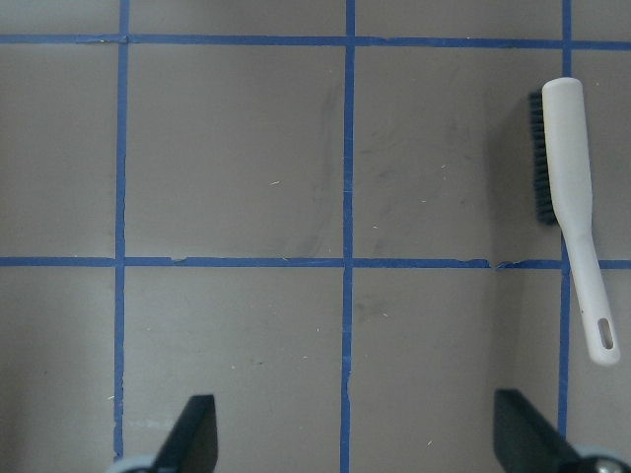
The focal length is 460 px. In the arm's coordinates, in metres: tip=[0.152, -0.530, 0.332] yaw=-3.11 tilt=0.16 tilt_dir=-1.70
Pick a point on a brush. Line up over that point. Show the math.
Brush: pixel (562, 181)
Where the gripper would land: (324, 308)
Error right in the picture ≈ 0.231 m
Error up in the picture ≈ 0.124 m
Picture right, in the arm's axes = (cos(yaw), sin(yaw)) = (cos(-3.11), sin(-3.11)) = (-1.000, -0.032)
Picture up, in the arm's axes = (-sin(yaw), cos(yaw)) = (0.032, -1.000)
Move = error right × picture right + error up × picture up = 0.231 × (-1.000, -0.032) + 0.124 × (0.032, -1.000) = (-0.227, -0.131) m
New position = tip + move = (0.152, -0.530) + (-0.227, -0.131) = (-0.075, -0.661) m
Distance to move = √((-0.227)² + (-0.131)²) = 0.262 m
Lined up before moving (within 0.02 m)? 0.262 ≥ 0.02, so no
